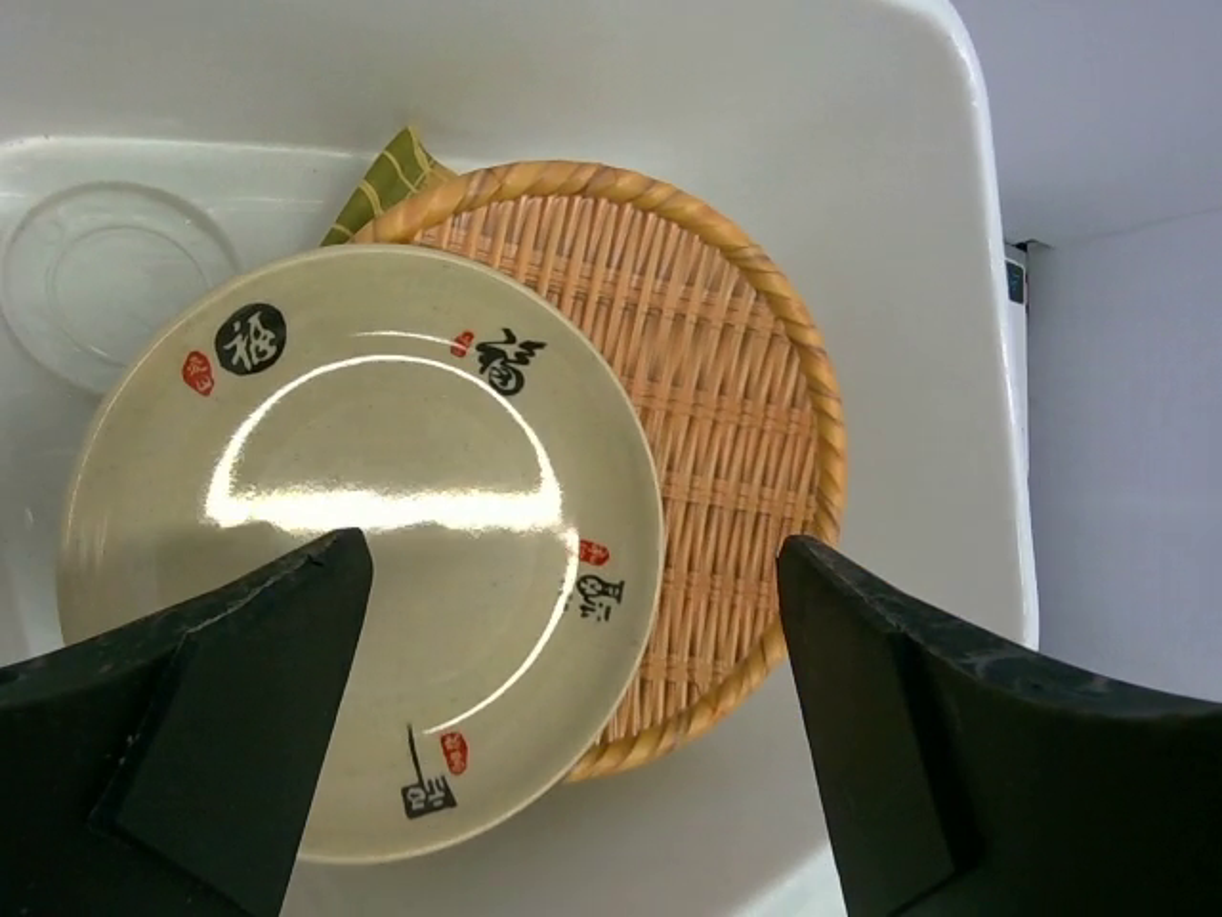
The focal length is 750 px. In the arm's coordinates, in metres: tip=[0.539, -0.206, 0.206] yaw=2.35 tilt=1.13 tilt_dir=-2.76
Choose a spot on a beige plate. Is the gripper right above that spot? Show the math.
Beige plate: pixel (388, 390)
Going straight down, the gripper lands at: (415, 546)
Error right in the image ≈ -0.011 m
Error up in the image ≈ 0.042 m
Image right, in the arm's axes = (cos(yaw), sin(yaw)) = (cos(2.35), sin(2.35)) = (-0.703, 0.711)
Image up, in the arm's axes = (-sin(yaw), cos(yaw)) = (-0.711, -0.703)
Move = error right * image right + error up * image up = -0.011 * (-0.703, 0.711) + 0.042 * (-0.711, -0.703) = (-0.022, -0.037) m
Goal = tip + move = (0.539, -0.206) + (-0.022, -0.037) = (0.517, -0.243) m
Length of the move = sqrt((-0.022)^2 + (-0.037)^2) = 0.043 m
Lined up (within 0.02 m)? 0.043 >= 0.02, so no
